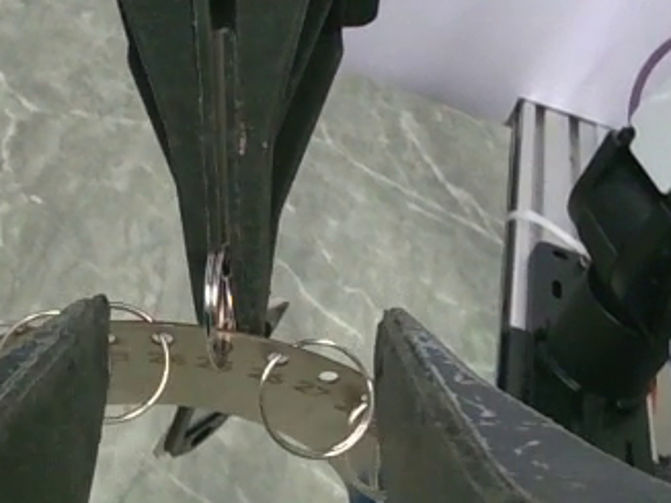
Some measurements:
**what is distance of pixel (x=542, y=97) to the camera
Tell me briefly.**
Maybe 0.747 metres.

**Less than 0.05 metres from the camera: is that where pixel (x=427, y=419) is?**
No

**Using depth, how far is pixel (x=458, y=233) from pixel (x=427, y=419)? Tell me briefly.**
About 0.496 metres, straight-line.

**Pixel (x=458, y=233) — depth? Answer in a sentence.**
I'd estimate 0.593 metres.

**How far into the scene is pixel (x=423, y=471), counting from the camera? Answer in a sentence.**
Its depth is about 0.106 metres.

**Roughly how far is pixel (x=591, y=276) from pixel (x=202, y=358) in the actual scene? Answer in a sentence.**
The distance is about 0.349 metres.

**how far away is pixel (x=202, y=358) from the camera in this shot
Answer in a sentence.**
I'd say 0.171 metres.

